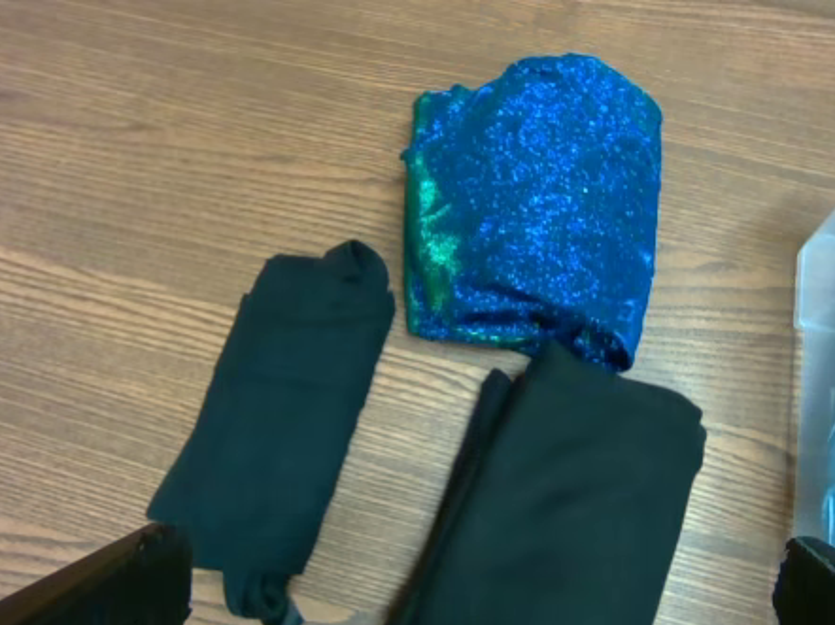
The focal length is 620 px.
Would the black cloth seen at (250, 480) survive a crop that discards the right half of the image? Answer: yes
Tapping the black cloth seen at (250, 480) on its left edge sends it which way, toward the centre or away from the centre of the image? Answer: toward the centre
